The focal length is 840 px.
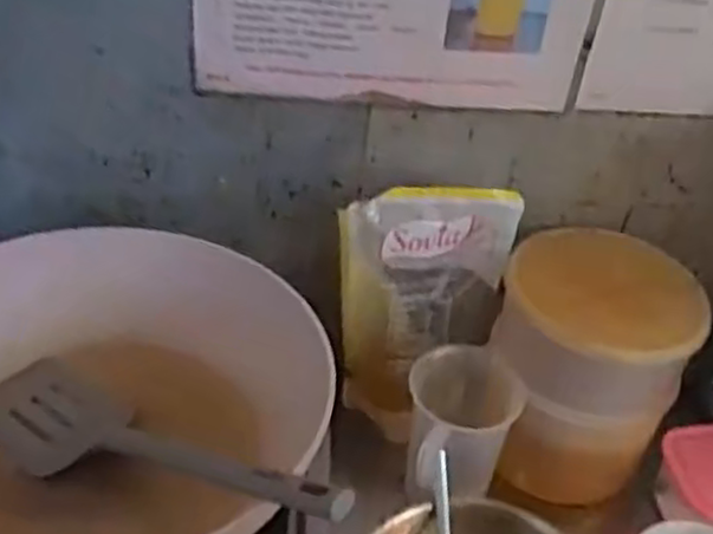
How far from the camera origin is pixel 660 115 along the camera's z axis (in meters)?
0.705

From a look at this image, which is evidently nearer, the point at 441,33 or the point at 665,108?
the point at 441,33

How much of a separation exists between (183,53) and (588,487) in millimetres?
512

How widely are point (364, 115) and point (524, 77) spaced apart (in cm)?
13.1

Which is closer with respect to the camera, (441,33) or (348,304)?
(441,33)

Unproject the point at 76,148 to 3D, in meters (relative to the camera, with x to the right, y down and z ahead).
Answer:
(-0.230, -0.098, 0.699)

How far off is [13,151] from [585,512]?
593 mm

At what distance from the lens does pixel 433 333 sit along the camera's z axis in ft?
2.477

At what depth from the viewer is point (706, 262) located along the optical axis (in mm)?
799

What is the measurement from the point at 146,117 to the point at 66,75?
6.7 centimetres

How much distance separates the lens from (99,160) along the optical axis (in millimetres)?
708

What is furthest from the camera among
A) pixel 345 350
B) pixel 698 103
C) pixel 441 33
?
pixel 345 350

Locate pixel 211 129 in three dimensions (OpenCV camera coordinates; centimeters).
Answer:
(-11.9, -11.3, 69.4)

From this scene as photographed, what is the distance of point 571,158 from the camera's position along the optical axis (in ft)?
2.375

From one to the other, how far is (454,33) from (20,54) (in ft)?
1.085

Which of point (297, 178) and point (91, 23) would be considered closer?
point (91, 23)

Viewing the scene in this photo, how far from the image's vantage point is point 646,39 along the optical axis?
656 millimetres

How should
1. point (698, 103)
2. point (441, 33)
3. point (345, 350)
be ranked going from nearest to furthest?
point (441, 33) → point (698, 103) → point (345, 350)

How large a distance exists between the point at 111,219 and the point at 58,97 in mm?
113

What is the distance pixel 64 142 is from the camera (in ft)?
2.281

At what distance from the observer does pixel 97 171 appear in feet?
2.336

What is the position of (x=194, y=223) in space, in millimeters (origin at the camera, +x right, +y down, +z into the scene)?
(-142, -38, 745)

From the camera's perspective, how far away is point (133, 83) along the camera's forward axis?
672 millimetres
